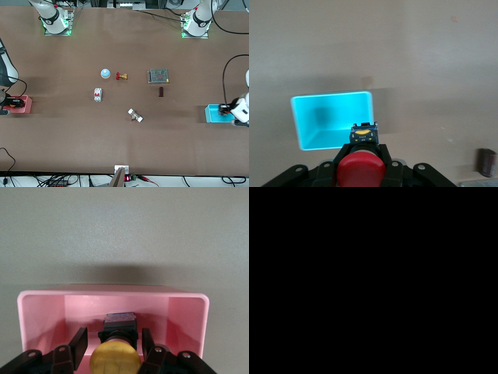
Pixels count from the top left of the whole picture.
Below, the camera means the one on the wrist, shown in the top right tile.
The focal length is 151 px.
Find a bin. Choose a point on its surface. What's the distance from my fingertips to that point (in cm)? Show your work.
Where the fingertips would meet: pixel (365, 152), depth: about 16.4 cm
Bin: pixel (326, 117), depth: about 35.4 cm
Ahead = object depth - fingertip depth = 35.4 - 16.4 = 19.0 cm
Right of the fingertips: about -10.3 cm
Down from the fingertips: about -1.0 cm
Straight-line distance = sqrt(ahead^2 + right^2 + down^2) = sqrt(19.0^2 + (-10.3)^2 + (-1.0)^2) = 21.6 cm
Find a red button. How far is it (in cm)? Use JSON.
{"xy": [361, 169], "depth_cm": 11.4}
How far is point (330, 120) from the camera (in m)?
0.35
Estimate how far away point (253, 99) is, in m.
0.35
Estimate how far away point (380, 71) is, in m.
0.34
